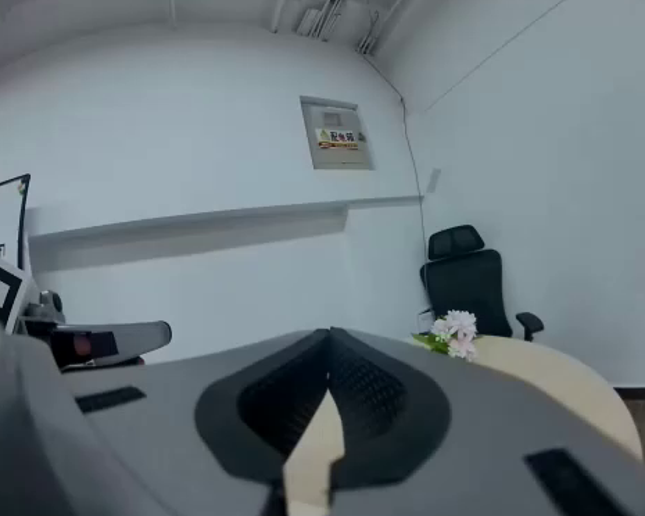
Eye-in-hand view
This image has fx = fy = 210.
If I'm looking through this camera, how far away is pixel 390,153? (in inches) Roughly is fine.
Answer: approximately 52 inches
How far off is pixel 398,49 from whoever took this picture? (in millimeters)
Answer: approximately 1238 millimeters
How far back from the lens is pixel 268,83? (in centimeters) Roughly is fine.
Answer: approximately 104 centimeters
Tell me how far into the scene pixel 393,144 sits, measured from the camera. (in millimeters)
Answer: approximately 1354 millimeters
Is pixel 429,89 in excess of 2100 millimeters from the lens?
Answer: no
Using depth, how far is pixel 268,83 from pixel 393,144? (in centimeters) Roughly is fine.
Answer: approximately 98 centimeters
